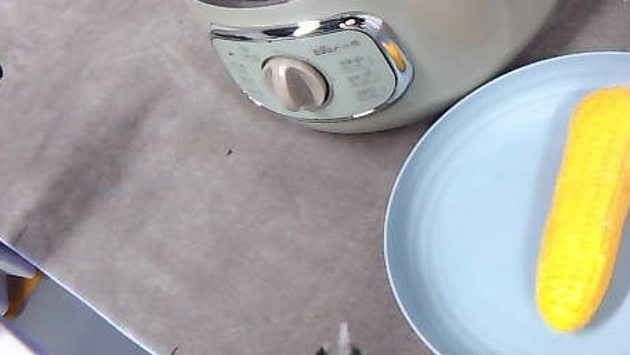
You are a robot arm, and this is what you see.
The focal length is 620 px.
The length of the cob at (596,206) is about 13 cm.
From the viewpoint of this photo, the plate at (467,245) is 36 cm away.
